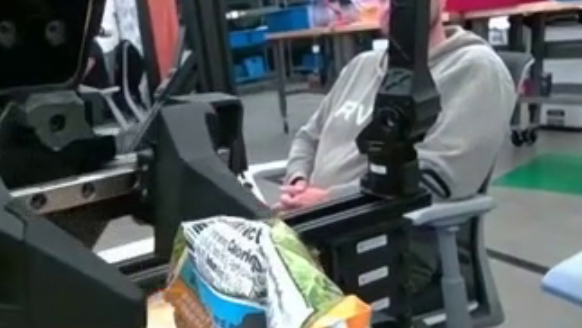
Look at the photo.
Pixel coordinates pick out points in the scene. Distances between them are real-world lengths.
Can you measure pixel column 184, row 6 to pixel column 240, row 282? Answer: They're about 0.52m apart.
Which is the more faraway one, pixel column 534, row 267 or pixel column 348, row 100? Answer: That would be pixel column 534, row 267.
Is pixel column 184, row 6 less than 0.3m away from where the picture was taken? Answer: No.
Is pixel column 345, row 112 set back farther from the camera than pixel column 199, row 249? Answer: Yes.
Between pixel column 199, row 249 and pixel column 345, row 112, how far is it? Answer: Just about 1.45m.
